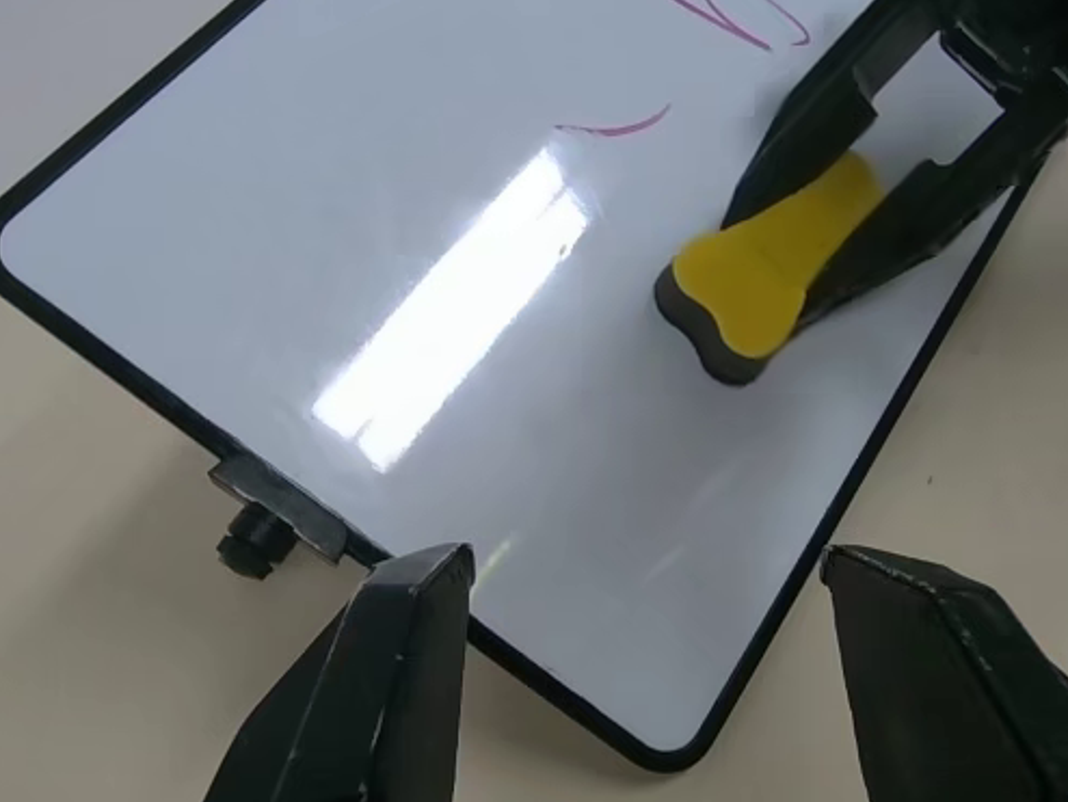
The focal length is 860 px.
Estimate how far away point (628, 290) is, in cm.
21.0
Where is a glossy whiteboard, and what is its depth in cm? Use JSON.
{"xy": [381, 232], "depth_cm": 19.0}
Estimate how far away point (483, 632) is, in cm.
18.2
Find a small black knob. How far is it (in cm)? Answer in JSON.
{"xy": [258, 541], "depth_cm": 16.7}
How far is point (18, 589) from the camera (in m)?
0.26
